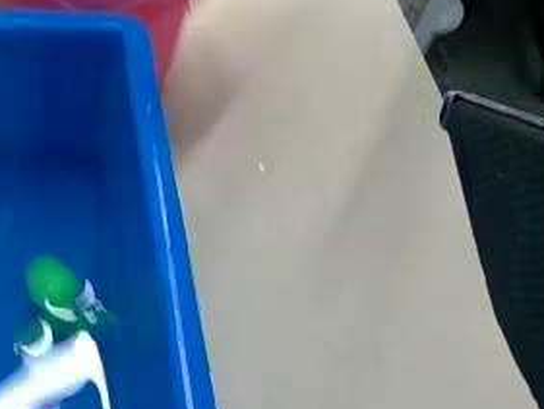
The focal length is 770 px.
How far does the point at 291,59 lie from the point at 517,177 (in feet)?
1.125

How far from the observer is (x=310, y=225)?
0.340m

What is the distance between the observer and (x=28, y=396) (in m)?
0.232

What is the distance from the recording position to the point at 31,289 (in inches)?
10.02

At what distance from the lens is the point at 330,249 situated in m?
0.333

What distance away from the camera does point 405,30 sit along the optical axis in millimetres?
470

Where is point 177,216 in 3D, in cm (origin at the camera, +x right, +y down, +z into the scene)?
(-2.8, 0.3, 22.3)

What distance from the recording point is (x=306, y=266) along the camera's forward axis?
32.2 centimetres

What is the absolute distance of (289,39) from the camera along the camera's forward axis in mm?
434

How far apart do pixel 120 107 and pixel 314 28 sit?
8.33 inches

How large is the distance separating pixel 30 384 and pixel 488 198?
0.183m

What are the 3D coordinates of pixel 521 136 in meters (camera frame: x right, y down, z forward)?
(0.027, -0.007, 0.087)

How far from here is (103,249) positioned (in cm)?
27.7

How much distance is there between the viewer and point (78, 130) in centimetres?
29.5

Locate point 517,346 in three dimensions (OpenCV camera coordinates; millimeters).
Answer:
(27, 16, 91)
